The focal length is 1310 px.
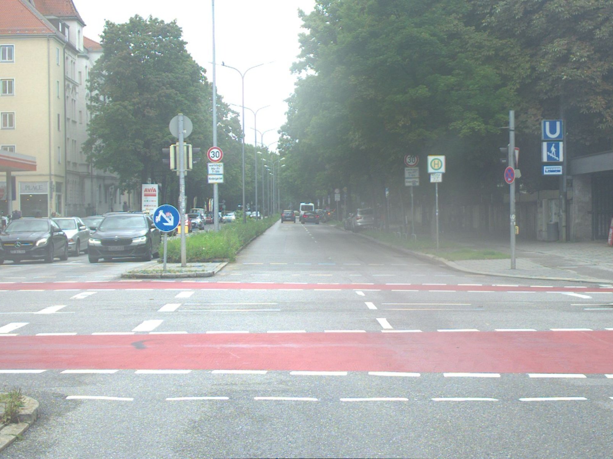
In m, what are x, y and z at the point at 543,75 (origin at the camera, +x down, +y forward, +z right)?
(-5.91, 50.67, 9.16)

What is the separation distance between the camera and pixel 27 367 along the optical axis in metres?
12.6

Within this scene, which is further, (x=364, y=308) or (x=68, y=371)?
(x=364, y=308)

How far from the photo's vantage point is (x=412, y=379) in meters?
11.7

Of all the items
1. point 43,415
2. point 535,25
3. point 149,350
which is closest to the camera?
point 43,415

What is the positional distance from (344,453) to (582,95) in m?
40.0

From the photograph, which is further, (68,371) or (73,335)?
(73,335)

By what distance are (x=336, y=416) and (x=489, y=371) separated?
3.04 metres

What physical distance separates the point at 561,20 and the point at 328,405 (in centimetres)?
3891

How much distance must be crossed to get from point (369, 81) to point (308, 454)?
39030mm

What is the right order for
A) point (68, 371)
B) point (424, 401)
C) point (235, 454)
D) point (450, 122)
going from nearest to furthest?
point (235, 454)
point (424, 401)
point (68, 371)
point (450, 122)

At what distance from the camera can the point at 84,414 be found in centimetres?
956

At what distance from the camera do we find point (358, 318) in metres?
17.9

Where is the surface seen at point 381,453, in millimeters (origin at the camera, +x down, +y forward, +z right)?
(1409, 8286, 471)

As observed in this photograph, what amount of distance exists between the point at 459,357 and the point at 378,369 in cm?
133

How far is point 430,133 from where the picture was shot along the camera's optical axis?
47.1m

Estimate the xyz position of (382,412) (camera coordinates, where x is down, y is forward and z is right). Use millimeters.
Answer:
(1368, 9836, 569)

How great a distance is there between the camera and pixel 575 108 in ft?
154

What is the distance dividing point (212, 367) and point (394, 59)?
3445cm

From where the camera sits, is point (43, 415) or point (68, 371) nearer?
point (43, 415)

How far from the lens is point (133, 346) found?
14.5 metres

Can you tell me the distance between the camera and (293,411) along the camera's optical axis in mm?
9932

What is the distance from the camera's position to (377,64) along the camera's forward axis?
4680 cm
